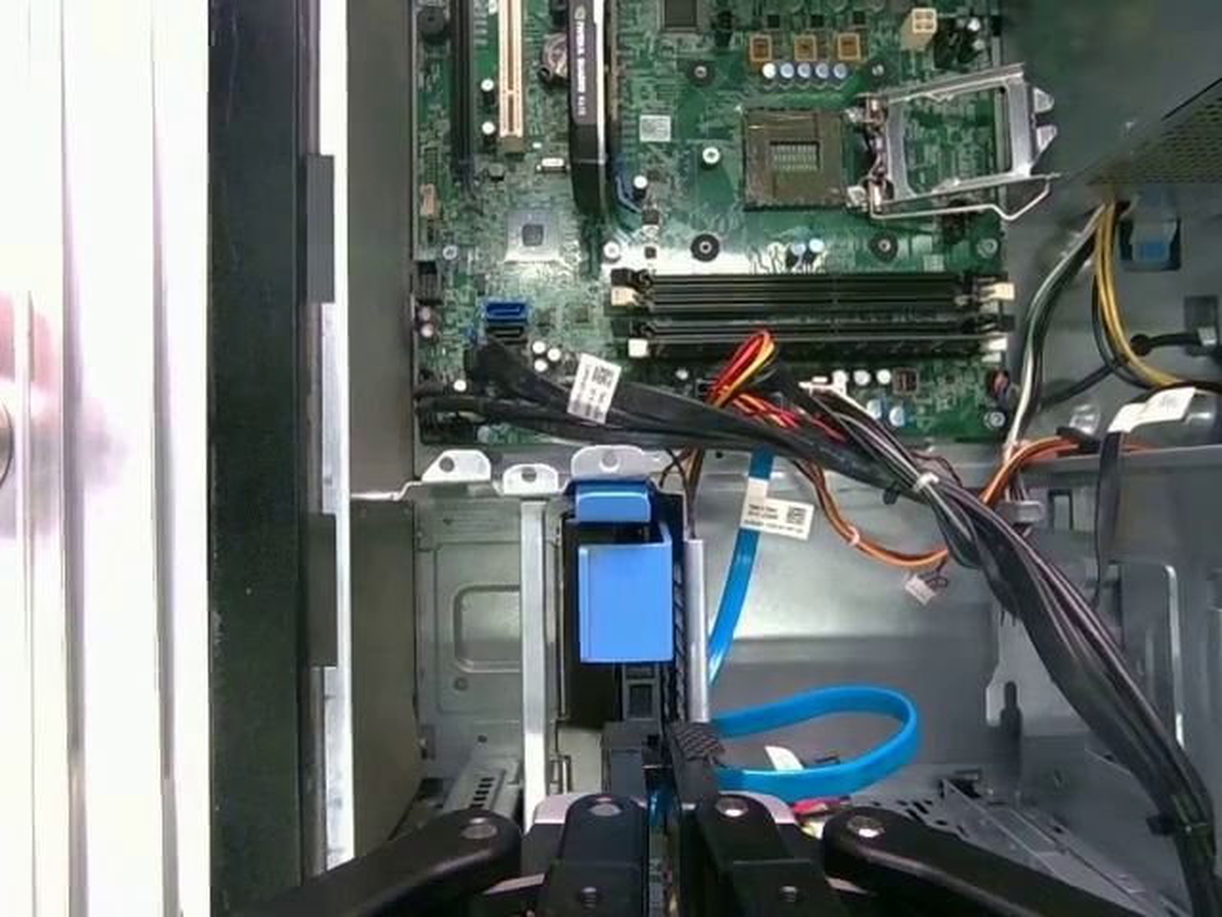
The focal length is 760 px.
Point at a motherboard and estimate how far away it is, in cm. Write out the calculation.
Location: (659, 180)
Edges: (415, 197), (1002, 223)
Size in the image = sqrt((1002 - 415)^2 + (223 - 197)^2) = 588 px
Real size ≈ 24.3 cm
Depth = focal length * real size / size in the image = 760 * 24.3 / 588 = 31.4 cm
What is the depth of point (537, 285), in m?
0.31
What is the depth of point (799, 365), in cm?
30.9
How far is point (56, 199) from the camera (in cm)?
32.8
